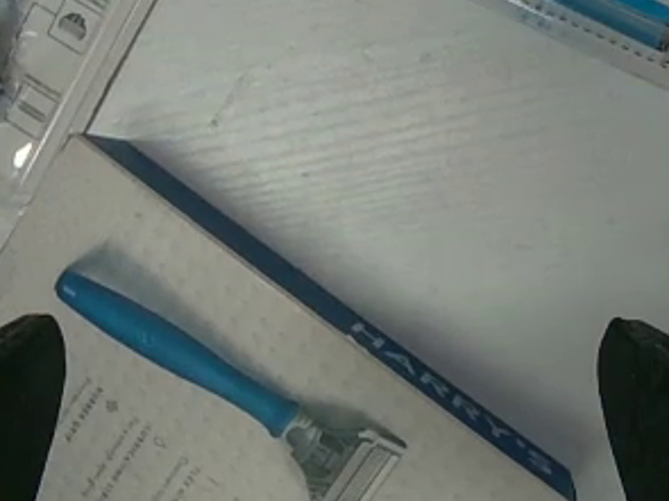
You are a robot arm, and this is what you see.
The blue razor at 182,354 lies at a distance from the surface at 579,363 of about 123 mm.
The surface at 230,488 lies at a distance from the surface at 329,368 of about 49 mm.
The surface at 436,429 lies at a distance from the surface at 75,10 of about 190 mm.
